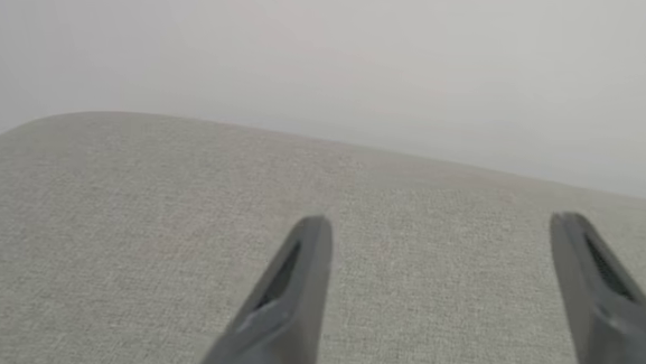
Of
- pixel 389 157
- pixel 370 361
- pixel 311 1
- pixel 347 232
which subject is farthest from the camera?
pixel 311 1

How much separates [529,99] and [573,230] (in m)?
0.549

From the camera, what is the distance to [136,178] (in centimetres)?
41.6

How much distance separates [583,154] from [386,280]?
0.410 meters

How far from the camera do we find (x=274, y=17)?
589 millimetres

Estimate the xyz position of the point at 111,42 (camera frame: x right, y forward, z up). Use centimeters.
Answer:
(-21.8, 63.1, 15.0)

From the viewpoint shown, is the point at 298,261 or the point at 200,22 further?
the point at 200,22

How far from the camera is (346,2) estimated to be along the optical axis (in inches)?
22.40

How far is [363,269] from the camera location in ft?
1.080

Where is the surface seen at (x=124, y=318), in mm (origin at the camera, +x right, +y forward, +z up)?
(-93, 296, -65)

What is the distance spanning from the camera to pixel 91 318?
295mm

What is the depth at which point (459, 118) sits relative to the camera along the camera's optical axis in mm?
615

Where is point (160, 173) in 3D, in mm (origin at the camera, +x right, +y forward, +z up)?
(-112, 426, 8)

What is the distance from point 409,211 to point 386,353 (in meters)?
0.132

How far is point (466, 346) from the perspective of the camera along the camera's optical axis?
279 mm

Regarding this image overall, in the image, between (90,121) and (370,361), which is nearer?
(370,361)

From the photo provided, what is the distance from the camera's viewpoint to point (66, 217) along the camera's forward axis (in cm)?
37.2

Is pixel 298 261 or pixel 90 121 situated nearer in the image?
pixel 298 261

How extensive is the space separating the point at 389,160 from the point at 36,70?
42.6cm

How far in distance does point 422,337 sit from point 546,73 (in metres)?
0.402

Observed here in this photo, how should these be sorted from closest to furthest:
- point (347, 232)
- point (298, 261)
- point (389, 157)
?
point (298, 261), point (347, 232), point (389, 157)

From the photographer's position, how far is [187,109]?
0.657 m

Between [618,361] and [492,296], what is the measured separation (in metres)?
0.255
